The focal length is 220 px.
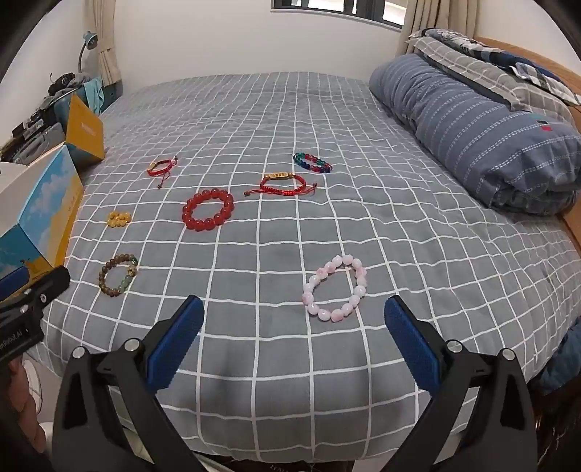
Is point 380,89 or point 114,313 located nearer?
point 114,313

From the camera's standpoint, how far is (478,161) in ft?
0.97

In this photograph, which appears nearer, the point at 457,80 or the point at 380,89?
the point at 457,80

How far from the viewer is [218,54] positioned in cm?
83.2

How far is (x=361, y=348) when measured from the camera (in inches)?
6.75

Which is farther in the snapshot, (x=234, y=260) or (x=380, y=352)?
(x=234, y=260)

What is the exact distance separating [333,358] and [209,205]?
242 millimetres

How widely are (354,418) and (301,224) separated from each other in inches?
8.60

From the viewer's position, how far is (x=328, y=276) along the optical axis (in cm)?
23.1

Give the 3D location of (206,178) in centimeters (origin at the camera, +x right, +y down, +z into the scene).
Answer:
(-14.4, -9.4, 32.9)

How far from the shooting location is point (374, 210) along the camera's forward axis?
0.988ft

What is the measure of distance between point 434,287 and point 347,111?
674 mm

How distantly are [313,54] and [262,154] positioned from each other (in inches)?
36.08

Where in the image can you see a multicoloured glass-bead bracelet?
(312,162)

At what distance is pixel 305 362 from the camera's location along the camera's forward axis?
16.5 cm

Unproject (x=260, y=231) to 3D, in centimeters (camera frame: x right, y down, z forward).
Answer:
(-4.3, -0.7, 26.1)

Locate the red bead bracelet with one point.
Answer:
[207, 209]

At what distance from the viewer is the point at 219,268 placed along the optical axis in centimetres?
22.3

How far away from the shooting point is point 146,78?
0.85 m

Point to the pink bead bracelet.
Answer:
(336,289)
